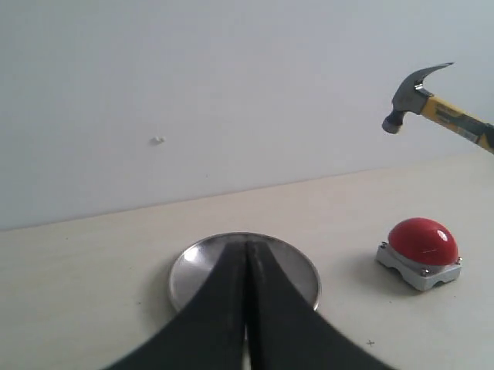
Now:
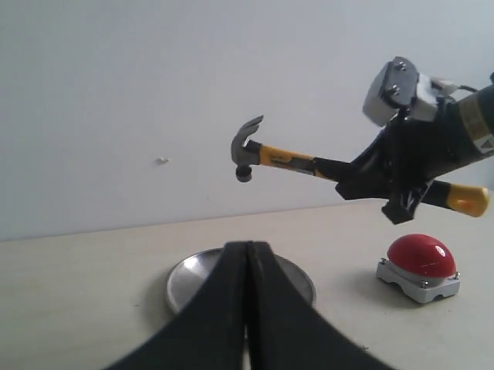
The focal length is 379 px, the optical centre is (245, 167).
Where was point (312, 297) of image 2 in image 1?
[316, 287]
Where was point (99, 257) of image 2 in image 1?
[100, 248]
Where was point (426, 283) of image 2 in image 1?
[426, 271]
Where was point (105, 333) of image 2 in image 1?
[110, 335]
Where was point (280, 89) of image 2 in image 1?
[279, 62]
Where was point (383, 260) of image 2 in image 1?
[383, 243]
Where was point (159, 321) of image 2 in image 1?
[162, 319]
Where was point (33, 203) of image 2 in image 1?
[27, 193]
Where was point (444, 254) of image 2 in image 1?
[446, 239]
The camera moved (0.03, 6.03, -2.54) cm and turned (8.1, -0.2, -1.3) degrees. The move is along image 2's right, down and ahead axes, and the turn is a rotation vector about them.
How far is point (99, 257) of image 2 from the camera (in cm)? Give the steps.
Match in image 1: (100, 248)
Lens distortion: small
With the camera's turn undone = (100, 248) rotated by (-8.1, 0.2, 1.3) degrees = (93, 303)
Disparity in y = 303 - 257 = 46 px
Pixels from centre = 303 - 167 = 136 px
Depth = (focal length × move down - pixels from centre × move ahead) / disparity = (379 × 6.03 - 136 × (-2.54)) / 46 = (2285.37 - (-345.44)) / 46 = 2630.81 / 46 = 57.2 cm
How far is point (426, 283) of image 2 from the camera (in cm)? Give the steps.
Match in image 1: (426, 271)
Lens distortion: small
With the camera's turn undone = (426, 271) rotated by (-8.1, 0.2, 1.3) degrees = (434, 336)
Disparity in y = 336 - 283 = 53 px
Pixels from centre = 336 - 167 = 169 px
Depth = (focal length × move down - pixels from centre × move ahead) / disparity = (379 × 6.03 - 169 × (-2.54)) / 53 = (2285.37 - (-429.26)) / 53 = 2714.63 / 53 = 51.2 cm
